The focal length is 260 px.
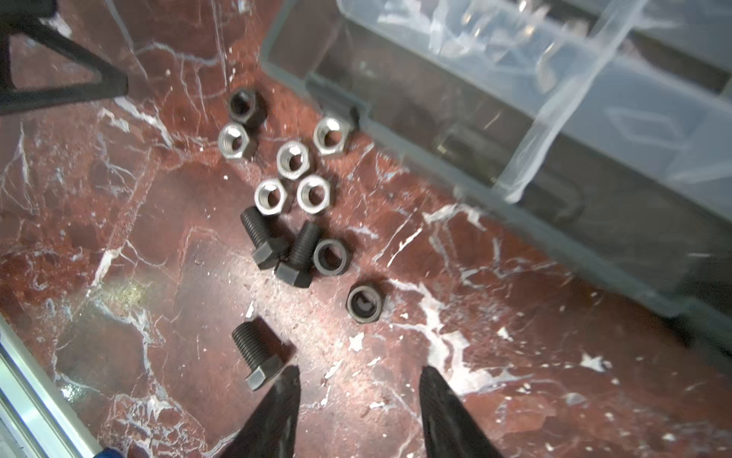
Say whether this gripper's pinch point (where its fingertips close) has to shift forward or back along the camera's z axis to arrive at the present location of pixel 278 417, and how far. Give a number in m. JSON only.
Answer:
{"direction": "back", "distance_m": 0.024}

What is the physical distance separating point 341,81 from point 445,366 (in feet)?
0.639

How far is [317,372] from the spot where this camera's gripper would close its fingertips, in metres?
0.105

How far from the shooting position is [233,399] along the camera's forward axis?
0.197 metres

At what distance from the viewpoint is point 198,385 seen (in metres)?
0.203

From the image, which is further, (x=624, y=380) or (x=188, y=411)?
(x=188, y=411)

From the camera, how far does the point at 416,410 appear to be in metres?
0.171

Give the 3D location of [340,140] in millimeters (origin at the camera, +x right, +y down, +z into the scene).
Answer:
(-11, -60, 183)

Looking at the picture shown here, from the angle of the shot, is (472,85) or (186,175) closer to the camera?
(472,85)

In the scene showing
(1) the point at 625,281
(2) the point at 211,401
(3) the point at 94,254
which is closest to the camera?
(1) the point at 625,281

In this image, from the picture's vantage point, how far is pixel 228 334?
19.9 centimetres

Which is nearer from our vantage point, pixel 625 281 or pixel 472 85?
pixel 625 281

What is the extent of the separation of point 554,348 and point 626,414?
0.049m

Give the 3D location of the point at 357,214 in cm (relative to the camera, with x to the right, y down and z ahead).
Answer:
(0.1, -1.0, 18.1)

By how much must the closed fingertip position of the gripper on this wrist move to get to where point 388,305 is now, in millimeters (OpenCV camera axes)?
(23, -2, 82)

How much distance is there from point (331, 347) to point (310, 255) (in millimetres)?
64

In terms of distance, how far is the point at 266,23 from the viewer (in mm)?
195

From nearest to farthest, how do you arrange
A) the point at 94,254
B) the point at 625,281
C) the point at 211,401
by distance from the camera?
1. the point at 625,281
2. the point at 211,401
3. the point at 94,254

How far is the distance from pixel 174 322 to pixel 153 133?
14.6 cm

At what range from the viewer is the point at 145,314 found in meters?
0.213

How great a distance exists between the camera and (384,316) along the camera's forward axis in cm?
17.7

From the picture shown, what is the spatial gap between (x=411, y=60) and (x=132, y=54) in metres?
0.233

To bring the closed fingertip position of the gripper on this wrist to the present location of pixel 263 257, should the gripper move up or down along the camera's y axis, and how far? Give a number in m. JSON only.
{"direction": "up", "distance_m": 0.034}

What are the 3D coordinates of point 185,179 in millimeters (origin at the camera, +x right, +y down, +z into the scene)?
(-137, -39, 207)

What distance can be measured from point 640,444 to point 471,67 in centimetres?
22.5

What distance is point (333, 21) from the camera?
173 millimetres

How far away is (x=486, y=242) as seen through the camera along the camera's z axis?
164 millimetres
